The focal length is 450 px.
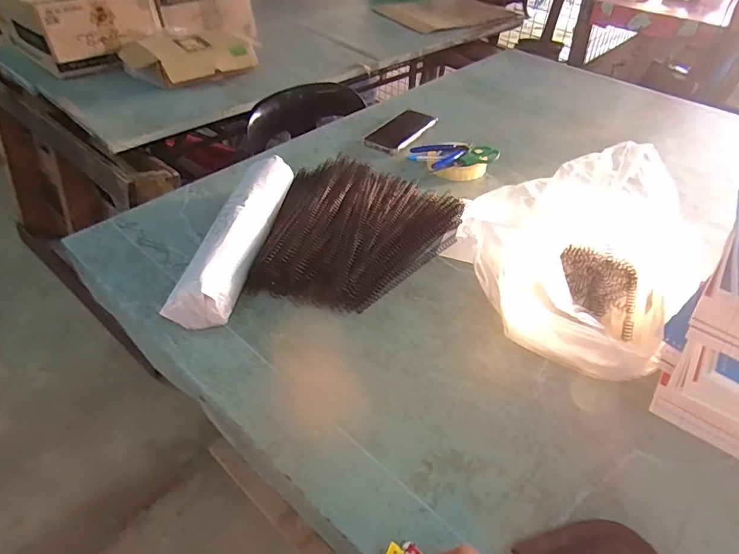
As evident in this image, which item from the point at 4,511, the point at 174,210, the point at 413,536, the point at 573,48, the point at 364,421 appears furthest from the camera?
the point at 573,48

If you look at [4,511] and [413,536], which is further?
[4,511]

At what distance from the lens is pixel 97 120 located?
1.338 m

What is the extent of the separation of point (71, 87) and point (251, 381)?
1.325 metres

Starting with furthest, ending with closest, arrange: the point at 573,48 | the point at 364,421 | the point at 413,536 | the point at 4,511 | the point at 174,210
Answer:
the point at 573,48 > the point at 4,511 > the point at 174,210 > the point at 364,421 > the point at 413,536

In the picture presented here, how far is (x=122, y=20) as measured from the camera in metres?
1.544

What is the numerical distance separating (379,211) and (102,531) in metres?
1.132

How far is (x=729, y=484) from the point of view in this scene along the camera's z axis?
1.311 feet

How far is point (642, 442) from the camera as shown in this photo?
431mm

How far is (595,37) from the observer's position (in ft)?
7.506

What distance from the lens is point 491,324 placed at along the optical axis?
1.811ft

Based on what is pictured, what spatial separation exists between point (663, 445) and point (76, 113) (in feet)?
5.202

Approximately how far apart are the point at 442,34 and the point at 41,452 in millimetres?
2065

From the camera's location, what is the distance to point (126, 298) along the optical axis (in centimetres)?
59.7

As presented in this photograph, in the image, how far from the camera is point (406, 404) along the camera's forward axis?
1.561 feet

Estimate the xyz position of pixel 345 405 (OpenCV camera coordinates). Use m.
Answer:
(-0.024, 0.135, 0.479)

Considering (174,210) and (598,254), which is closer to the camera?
(598,254)

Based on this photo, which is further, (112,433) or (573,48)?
(573,48)

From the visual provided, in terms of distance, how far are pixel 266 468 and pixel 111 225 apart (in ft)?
1.555

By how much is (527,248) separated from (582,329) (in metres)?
0.119

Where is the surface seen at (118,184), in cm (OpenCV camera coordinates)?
(-64.2, -23.9, 123.3)

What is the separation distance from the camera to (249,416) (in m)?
0.471

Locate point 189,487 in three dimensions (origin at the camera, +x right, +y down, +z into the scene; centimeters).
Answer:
(-47.3, 56.1, 125.0)
